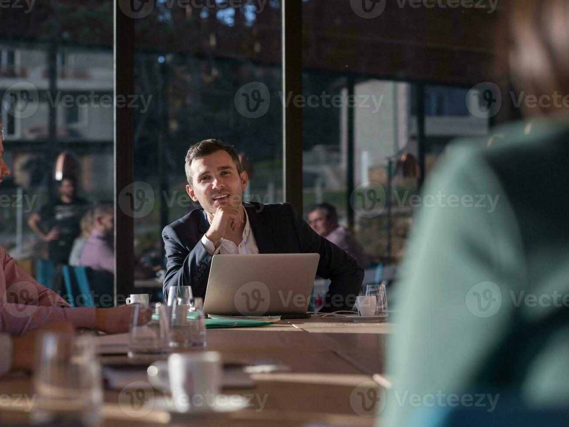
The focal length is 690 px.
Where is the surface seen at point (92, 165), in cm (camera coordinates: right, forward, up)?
(-201, 720, 50)

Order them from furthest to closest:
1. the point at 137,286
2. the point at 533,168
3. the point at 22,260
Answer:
the point at 22,260 → the point at 137,286 → the point at 533,168

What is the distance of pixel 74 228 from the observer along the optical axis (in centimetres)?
680

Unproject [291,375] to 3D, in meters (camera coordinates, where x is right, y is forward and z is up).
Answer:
(0.01, 1.46, -0.34)

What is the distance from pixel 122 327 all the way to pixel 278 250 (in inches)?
56.0

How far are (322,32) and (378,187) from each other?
1.75 metres

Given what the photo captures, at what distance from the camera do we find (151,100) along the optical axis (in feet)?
23.8

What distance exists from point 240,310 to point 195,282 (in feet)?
1.23

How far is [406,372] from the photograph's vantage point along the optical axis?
2.35 ft

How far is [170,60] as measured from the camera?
7.26m

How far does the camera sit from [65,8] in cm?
726

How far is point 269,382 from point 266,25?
592 cm

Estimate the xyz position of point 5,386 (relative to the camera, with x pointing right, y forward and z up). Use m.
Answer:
(-0.56, 1.37, -0.34)

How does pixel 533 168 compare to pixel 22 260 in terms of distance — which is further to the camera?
pixel 22 260

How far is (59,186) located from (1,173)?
4858mm

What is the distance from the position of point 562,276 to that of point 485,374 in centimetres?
13

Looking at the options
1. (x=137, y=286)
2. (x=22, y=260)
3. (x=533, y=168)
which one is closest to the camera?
(x=533, y=168)

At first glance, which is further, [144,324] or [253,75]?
[253,75]

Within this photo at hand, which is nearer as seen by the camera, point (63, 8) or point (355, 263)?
point (355, 263)

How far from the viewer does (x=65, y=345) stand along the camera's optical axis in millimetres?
925

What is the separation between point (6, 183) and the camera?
22.9 ft

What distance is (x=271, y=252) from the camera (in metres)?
3.35

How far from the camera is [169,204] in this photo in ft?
22.9
